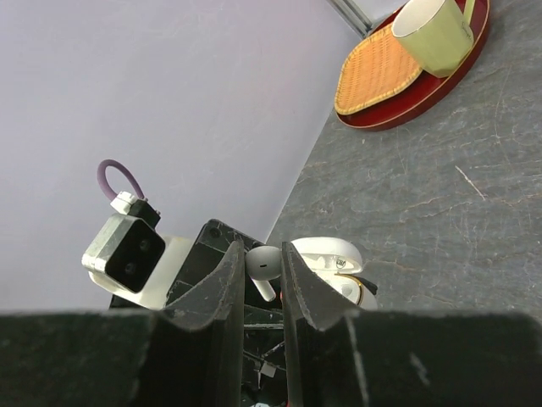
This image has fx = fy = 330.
Operator: Given point <366, 84> and point <537, 264>, return the one closer to the camera. Use a full sentence.
Robot: Comparing how far point <366, 84> and point <537, 264> are from the camera, the nearer is point <537, 264>.
Operator: What distance separates point <506, 18> from the camera in meters? Use a full sentence.
Robot: From the viewpoint of this photo, point <506, 18> is 0.484 m away.
Operator: For the log: distance between point <273, 253> and point <33, 161> in meters? Use a full sentence.
Robot: Point <273, 253> and point <33, 161> are 0.592 m apart.
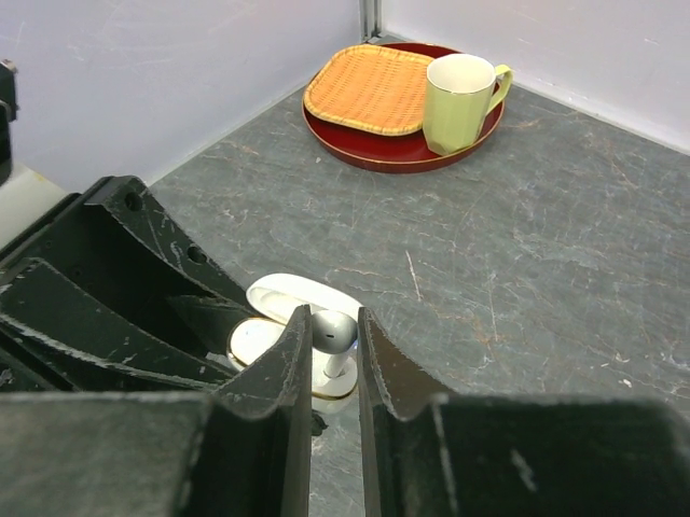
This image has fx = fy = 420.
Operator: Given point <176, 310> and point <275, 185>, return the one closer to the camera. Use a full sentence.
Robot: Comparing how far point <176, 310> and point <275, 185> are from the camera, the nearer is point <176, 310>.
Operator: What distance separates point <160, 65> from the camera in meters? Use a full sentence.
Robot: From the viewpoint of this photo, point <160, 65> is 0.593 m away.
Operator: For the log: distance between point <160, 65> and point <176, 310> in meters? Use a full sentence.
Robot: Point <160, 65> and point <176, 310> are 0.528 m apart.
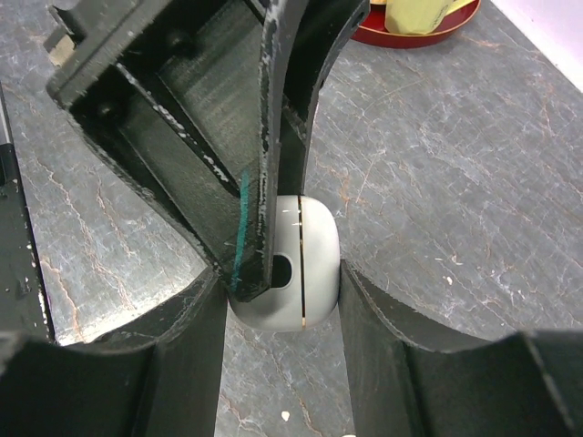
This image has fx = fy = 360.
Operator: Given point <144, 281> and point <90, 109>, return the one closer to the camera. Use a full sentence.
Robot: Comparing how far point <144, 281> and point <90, 109> are from the camera, the nearer is point <90, 109>.
Operator: What distance separates point <209, 139> from the camera in meters? Use a full sentence.
Robot: From the viewpoint of this photo, point <209, 139> is 0.107 m away.
Operator: For the log: distance between point <209, 139> and point <296, 157> in meters? Use a full sentence.
Robot: Point <209, 139> and point <296, 157> are 0.052 m apart.
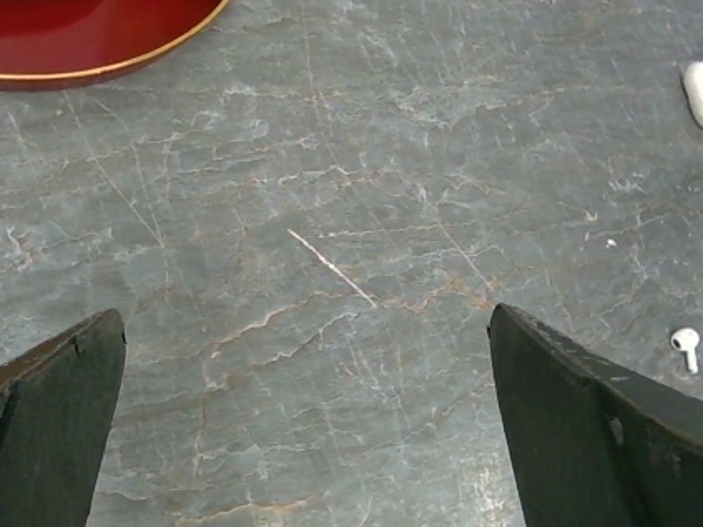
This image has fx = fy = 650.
Operator: Given point <602, 75> and point <113, 456>, return the one closer to the camera. Use a full sentence.
Robot: Comparing how far point <602, 75> and point <113, 456> are from the camera, the nearer is point <113, 456>.
Operator: What distance separates point <688, 331> from the camera in meters? Use a full sentence.
Robot: From the viewpoint of this photo, point <688, 331> is 0.485 m away.
Operator: For the log: distance between point <113, 456> and point <688, 331> in meters? Use a full sentence.
Robot: Point <113, 456> and point <688, 331> are 0.401 m apart.
